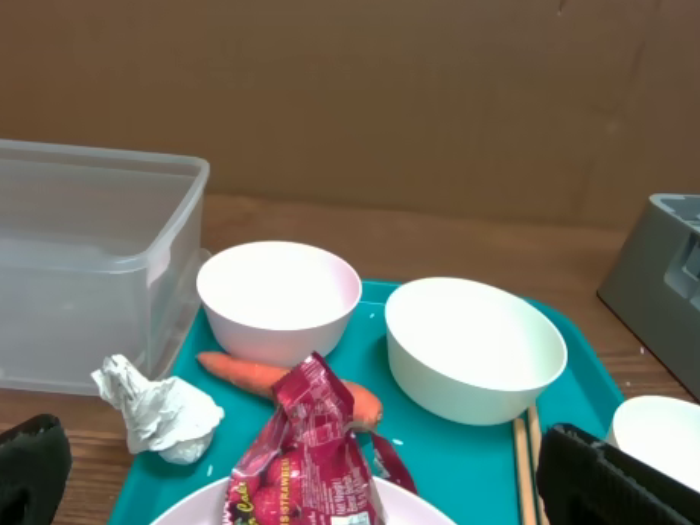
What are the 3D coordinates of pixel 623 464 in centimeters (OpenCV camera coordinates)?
(4.1, 3.1, 7.8)

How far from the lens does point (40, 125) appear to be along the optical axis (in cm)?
54.4

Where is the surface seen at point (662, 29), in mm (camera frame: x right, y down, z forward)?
(323, -241, 542)

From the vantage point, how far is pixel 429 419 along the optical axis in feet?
1.064

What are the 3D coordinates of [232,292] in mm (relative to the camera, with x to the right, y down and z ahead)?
(-95, 25, 391)

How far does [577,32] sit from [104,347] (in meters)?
0.543

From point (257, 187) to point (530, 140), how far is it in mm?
323

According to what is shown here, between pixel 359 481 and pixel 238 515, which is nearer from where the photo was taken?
pixel 238 515

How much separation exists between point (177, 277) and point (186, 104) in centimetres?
29.2

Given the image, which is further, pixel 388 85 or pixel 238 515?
pixel 388 85

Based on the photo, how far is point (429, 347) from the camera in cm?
37.0

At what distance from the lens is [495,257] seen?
54.7cm

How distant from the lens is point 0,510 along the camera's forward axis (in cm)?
7.1

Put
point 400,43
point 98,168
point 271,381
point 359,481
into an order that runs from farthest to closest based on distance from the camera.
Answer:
point 400,43
point 98,168
point 271,381
point 359,481

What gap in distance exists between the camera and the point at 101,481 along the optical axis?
0.252 meters

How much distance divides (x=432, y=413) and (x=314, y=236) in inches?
10.21

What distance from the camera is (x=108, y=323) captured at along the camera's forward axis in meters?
0.271

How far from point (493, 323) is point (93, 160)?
344mm

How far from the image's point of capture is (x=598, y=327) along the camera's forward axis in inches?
17.88

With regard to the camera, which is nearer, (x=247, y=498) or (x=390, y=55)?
(x=247, y=498)

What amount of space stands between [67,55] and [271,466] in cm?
50.1

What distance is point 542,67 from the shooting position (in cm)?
55.1

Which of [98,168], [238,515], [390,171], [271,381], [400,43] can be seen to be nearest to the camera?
[238,515]
